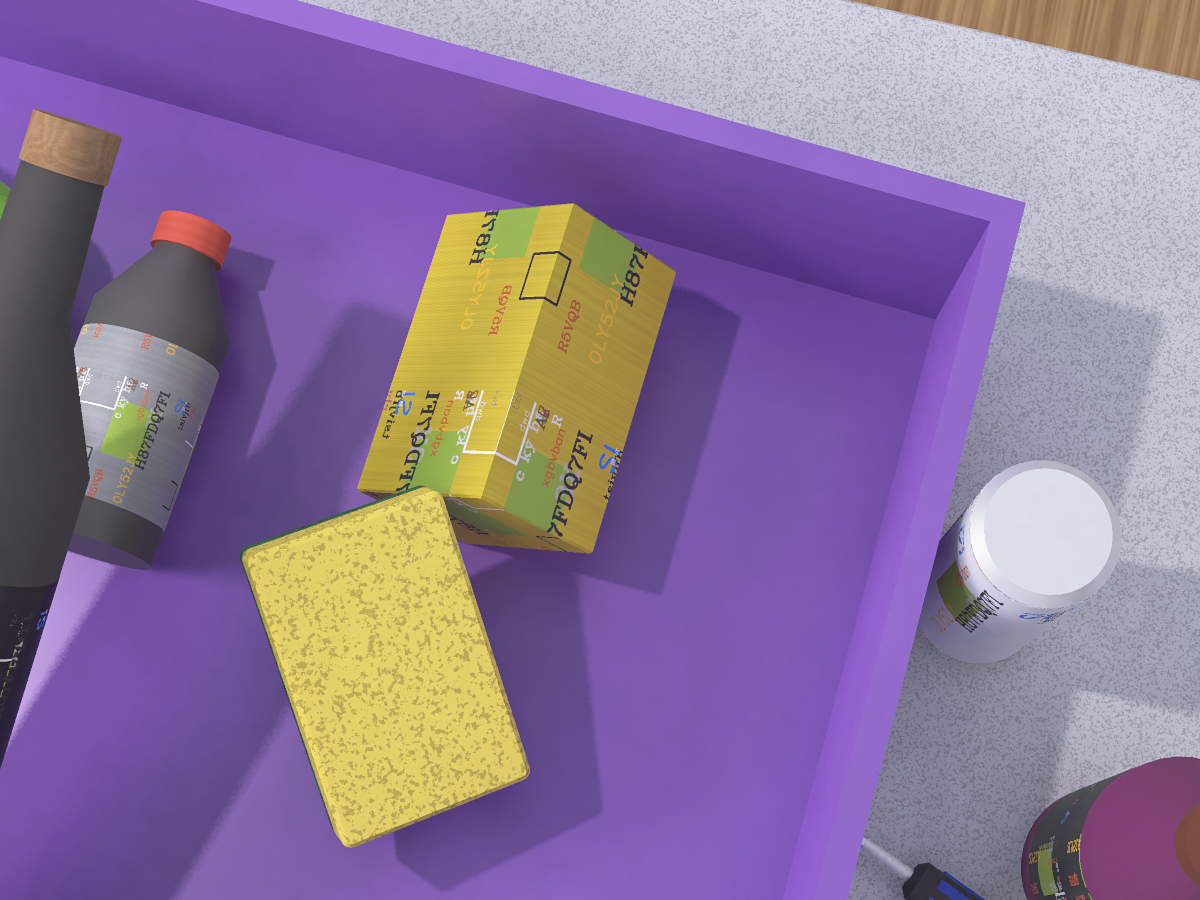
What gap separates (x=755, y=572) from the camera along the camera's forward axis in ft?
2.83

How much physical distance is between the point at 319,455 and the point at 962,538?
0.898 feet

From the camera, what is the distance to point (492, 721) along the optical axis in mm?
782

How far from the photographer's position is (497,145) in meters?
0.85

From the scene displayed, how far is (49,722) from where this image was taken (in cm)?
84.3

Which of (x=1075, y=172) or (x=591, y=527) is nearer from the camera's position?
(x=591, y=527)

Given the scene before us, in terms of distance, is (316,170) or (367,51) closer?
(367,51)

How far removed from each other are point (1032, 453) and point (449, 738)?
0.911ft

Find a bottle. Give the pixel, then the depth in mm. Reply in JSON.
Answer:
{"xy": [148, 386], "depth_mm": 821}

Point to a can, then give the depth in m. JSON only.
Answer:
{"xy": [1019, 561], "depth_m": 0.732}

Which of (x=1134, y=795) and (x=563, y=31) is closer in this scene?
(x=1134, y=795)

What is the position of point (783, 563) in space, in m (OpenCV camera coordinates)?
(0.075, 0.046, 0.864)

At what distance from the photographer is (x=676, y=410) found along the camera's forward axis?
880mm

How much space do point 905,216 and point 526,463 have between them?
0.17 meters

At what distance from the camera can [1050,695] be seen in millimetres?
856

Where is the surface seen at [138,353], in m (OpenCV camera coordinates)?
(-0.179, -0.037, 0.822)

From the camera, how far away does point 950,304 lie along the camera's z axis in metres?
0.84

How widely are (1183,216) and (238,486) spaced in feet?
1.37

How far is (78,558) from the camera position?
0.86m
